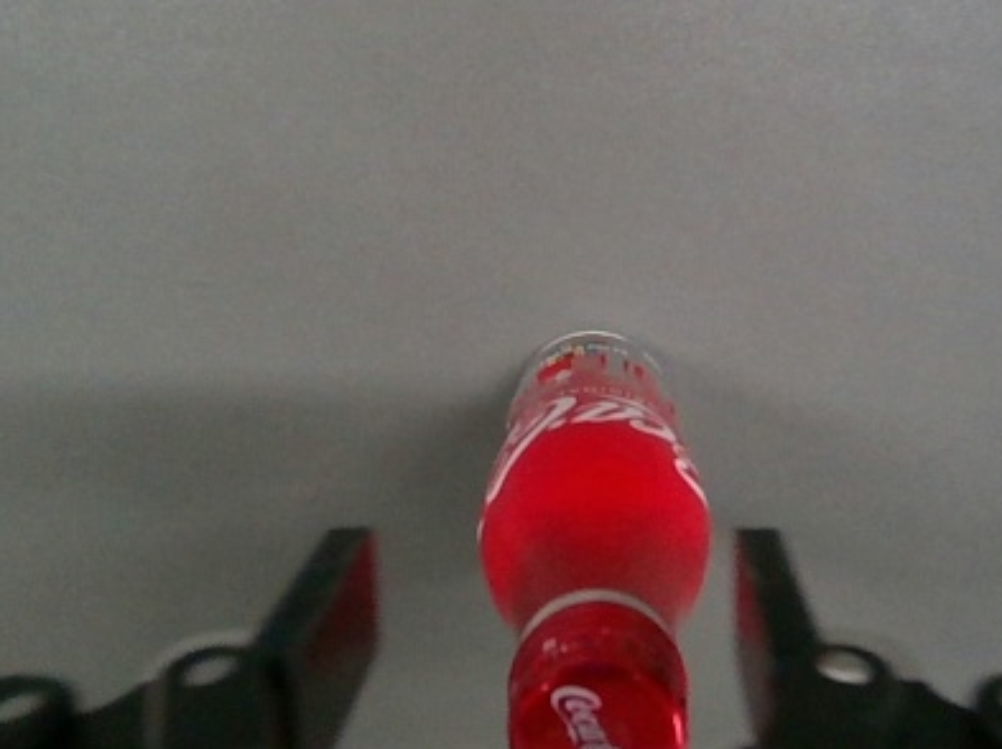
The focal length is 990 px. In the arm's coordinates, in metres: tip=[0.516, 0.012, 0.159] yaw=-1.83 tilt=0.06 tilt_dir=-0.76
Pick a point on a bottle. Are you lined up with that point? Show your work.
Bottle: pixel (592, 505)
Where the gripper would land: (549, 494)
Error right in the picture ≈ 0.009 m
Error up in the picture ≈ -0.002 m
Picture right, in the arm's axes = (cos(yaw), sin(yaw)) = (cos(-1.83), sin(-1.83)) = (-0.256, -0.967)
Picture up, in the arm's axes = (-sin(yaw), cos(yaw)) = (0.967, -0.256)
Move = error right · picture right + error up · picture up = 0.009 · (-0.256, -0.967) + (-0.002) · (0.967, -0.256) = (-0.004, -0.008) m
New position = tip + move = (0.516, 0.012) + (-0.004, -0.008) = (0.512, 0.004) m
Length of the move = √((-0.004)² + (-0.008)²) = 0.009 m
Lined up (within 0.02 m)? 0.009 < 0.02, so yes
